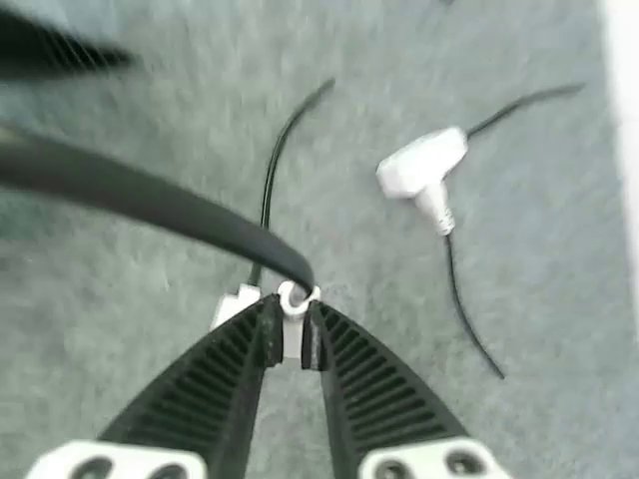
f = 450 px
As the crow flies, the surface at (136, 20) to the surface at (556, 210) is 30.2 cm.
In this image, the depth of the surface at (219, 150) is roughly 24.4 cm.
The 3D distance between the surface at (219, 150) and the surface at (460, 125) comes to 16.0 cm.
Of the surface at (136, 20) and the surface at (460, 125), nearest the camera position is the surface at (136, 20).
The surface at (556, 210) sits 33.9 cm from the camera.
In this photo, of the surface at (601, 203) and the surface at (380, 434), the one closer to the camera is the surface at (380, 434).
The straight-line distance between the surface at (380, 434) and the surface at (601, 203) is 34.8 cm.
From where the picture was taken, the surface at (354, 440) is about 8.2 cm away.
